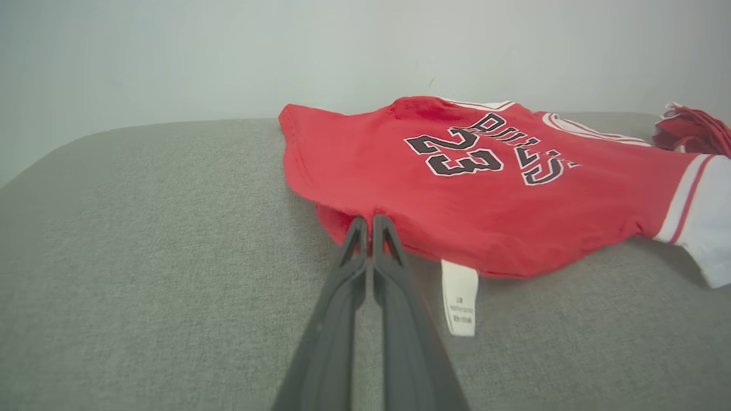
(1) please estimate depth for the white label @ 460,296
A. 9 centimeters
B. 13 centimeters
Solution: B
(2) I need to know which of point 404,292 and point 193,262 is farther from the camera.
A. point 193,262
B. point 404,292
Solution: A
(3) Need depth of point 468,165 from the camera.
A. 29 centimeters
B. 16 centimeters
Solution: A
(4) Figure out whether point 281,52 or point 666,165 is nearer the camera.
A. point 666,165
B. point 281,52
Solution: A
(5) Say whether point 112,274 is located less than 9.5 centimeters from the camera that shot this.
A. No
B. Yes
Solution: A
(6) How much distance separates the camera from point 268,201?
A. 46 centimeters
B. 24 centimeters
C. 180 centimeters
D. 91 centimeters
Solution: B
